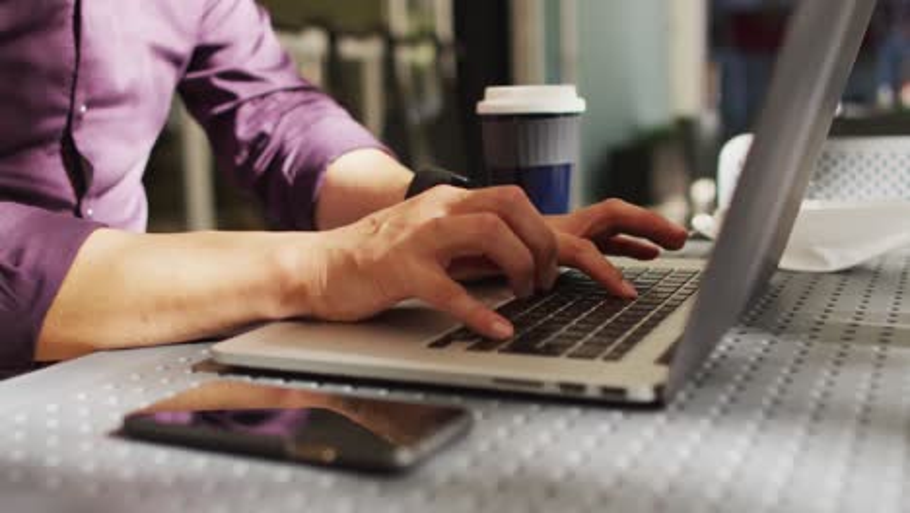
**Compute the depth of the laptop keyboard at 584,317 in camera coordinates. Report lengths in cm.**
102.3 cm

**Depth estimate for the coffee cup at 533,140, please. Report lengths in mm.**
1222 mm

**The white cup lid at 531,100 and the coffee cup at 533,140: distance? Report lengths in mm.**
31 mm

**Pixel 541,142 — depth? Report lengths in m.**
1.225 m

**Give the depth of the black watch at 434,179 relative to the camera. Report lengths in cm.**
129.8 cm

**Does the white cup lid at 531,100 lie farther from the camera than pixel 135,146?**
No

